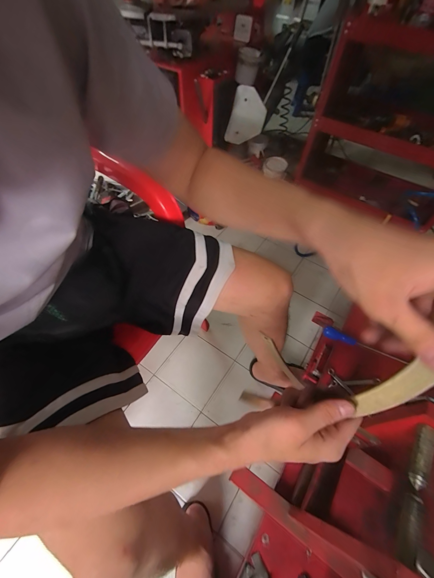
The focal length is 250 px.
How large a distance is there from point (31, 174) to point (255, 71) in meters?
1.387

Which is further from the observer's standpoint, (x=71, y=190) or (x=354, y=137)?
(x=354, y=137)

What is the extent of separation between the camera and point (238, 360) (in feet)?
2.877

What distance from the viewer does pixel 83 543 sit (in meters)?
0.250

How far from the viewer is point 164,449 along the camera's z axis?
25.2 centimetres

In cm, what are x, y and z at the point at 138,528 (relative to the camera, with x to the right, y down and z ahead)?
(-8.8, 26.8, 28.0)

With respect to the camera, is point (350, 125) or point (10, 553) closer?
point (10, 553)

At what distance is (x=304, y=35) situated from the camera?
1681mm

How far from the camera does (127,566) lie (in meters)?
0.256

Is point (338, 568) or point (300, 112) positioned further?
point (300, 112)

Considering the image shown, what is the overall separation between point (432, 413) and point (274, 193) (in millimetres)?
309

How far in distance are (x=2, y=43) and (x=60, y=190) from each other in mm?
88

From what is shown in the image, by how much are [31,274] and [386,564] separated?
0.786m

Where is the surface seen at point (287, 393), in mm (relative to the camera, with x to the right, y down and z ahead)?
(81, 120, 285)

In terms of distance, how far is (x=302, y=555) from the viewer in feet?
1.585

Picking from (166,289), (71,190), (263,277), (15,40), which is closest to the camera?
(15,40)

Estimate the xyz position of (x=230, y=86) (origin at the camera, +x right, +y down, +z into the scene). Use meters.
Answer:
(0.065, -1.004, 1.236)

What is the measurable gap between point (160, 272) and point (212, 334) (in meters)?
0.501

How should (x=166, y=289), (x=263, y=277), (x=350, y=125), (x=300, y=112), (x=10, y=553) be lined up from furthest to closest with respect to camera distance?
(x=300, y=112)
(x=350, y=125)
(x=10, y=553)
(x=166, y=289)
(x=263, y=277)

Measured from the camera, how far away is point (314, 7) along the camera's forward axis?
1.809 m

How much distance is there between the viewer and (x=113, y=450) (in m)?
0.252

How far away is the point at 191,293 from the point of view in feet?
1.467

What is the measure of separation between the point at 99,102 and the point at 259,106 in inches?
46.77
